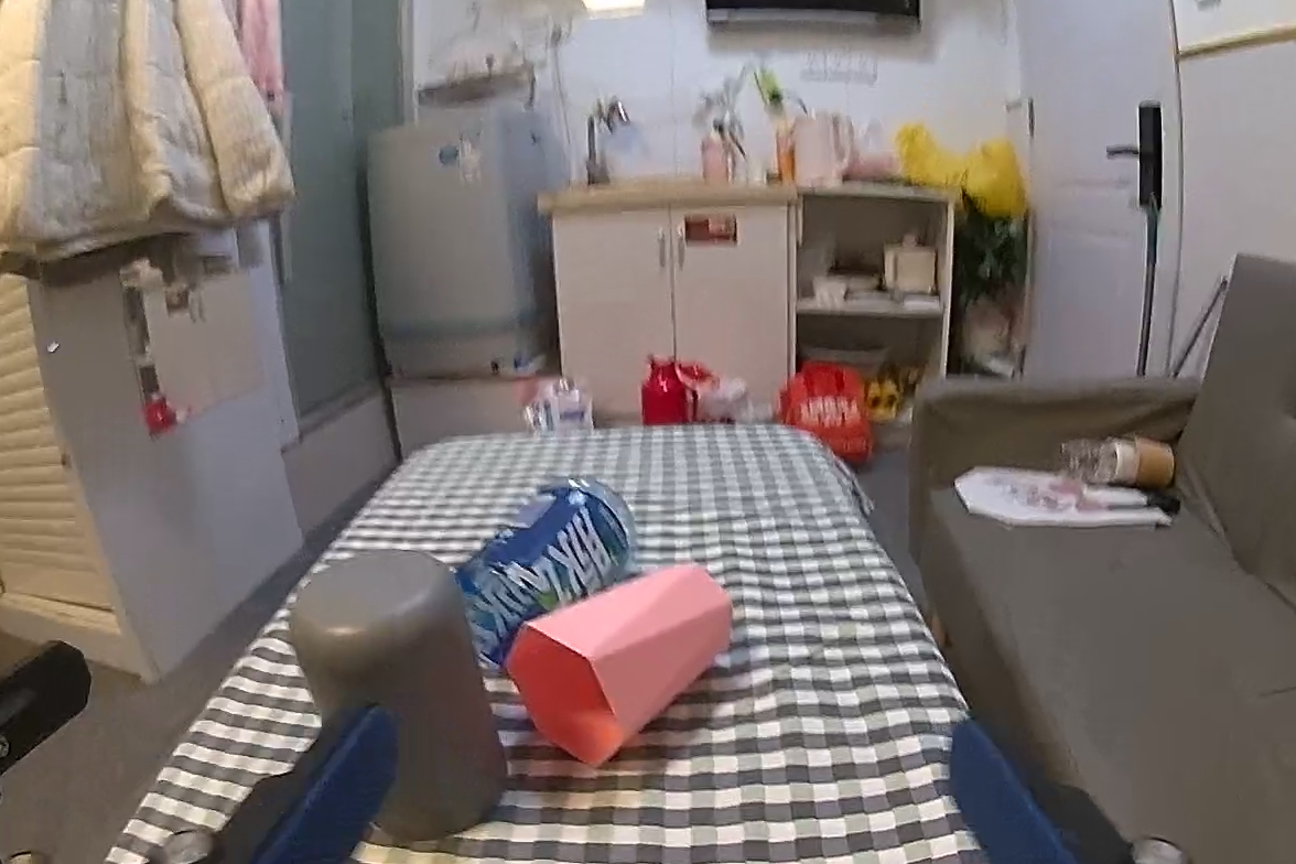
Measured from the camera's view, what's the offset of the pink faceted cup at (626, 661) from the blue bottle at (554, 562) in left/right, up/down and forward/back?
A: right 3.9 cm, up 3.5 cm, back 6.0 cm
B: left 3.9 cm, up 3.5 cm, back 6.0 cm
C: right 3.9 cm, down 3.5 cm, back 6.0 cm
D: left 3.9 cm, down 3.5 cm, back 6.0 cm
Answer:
C
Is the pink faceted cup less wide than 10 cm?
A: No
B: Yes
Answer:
B
